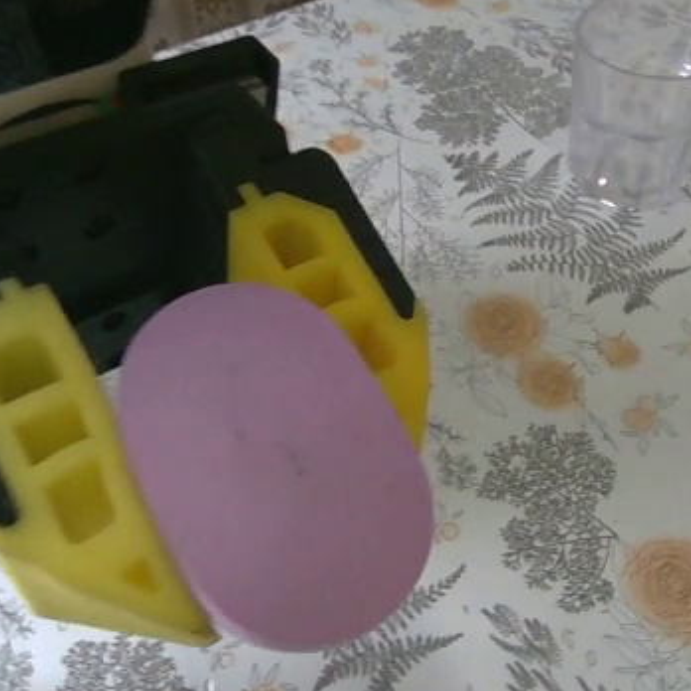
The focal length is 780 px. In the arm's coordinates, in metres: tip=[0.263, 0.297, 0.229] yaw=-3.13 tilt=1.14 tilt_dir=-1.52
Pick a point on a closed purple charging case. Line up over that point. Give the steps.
Closed purple charging case: at (275, 467)
Going straight down, the gripper lands: below the picture
Gap right in the picture ≈ -0.009 m
Gap up in the picture ≈ 0.027 m
Picture right, in the arm's axes = (cos(yaw), sin(yaw)) = (cos(-3.13), sin(-3.13)) = (-1.000, -0.012)
Picture up, in the arm's axes = (-sin(yaw), cos(yaw)) = (0.012, -1.000)
Move = gap right * picture right + gap up * picture up = -0.009 * (-1.000, -0.012) + 0.027 * (0.012, -1.000) = (0.009, -0.027) m
New position = tip + move = (0.263, 0.297) + (0.009, -0.027) = (0.272, 0.270) m
Distance to move = sqrt(0.009^2 + (-0.027)^2) = 0.028 m
Lined up to begin with (within 0.02 m)? 0.028 >= 0.02, so no
